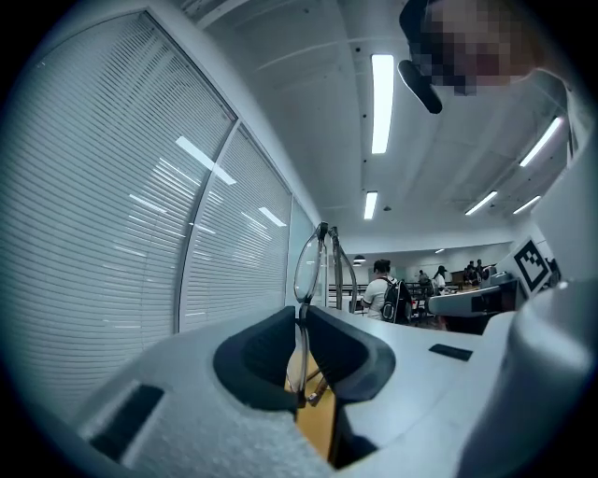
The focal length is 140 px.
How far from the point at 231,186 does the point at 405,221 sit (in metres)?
4.758

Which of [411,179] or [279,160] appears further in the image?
[411,179]

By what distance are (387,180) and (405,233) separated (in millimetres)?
1936

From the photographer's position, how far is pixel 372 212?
123.70 inches

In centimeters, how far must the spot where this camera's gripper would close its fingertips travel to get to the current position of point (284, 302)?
147.9

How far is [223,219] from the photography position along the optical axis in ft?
2.530

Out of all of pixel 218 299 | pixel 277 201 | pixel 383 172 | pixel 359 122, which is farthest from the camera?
pixel 383 172

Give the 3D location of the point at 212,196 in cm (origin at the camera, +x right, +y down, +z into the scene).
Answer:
(-48.2, -22.7, 69.0)

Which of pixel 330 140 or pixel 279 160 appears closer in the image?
pixel 279 160

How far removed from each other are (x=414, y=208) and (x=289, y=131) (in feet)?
14.049

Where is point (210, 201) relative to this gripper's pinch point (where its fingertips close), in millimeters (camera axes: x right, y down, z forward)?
(-490, -251, 567)

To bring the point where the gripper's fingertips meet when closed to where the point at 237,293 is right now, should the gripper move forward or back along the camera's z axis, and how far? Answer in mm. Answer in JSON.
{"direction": "forward", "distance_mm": 719}

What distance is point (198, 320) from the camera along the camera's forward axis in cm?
54.0

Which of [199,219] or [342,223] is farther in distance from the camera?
[342,223]

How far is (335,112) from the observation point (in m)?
1.601

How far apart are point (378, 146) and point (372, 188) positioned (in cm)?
202.0

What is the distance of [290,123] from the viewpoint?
177.4 cm

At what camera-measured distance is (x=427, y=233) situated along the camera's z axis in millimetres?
3566

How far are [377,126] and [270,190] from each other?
1394 mm

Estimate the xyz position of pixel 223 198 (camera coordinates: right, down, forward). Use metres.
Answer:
(-0.455, -0.235, 0.769)

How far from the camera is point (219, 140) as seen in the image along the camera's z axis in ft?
2.282

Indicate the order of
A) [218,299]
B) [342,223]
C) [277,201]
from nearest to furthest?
[218,299] → [277,201] → [342,223]

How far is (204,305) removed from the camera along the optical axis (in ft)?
1.939

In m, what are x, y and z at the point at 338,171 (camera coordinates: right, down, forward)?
(0.805, -1.378, 2.710)

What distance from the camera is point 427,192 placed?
9.828 feet

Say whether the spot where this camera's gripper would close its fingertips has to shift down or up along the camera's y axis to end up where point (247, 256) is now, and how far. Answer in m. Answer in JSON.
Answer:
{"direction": "down", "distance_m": 0.079}

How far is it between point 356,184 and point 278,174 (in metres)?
2.284
